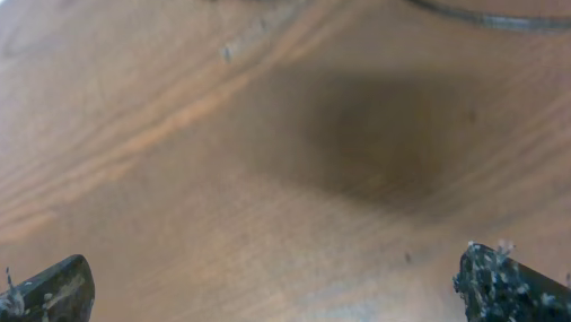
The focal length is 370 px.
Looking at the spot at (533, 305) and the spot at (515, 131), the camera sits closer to the spot at (533, 305).
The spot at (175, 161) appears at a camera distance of 29.3 cm.
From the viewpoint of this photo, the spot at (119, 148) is 31.8 cm away.
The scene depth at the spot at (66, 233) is 31.5 cm.
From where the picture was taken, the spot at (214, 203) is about 27.0 cm away.
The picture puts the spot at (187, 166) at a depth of 28.7 cm.
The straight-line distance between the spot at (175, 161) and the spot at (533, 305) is 26.1 cm.
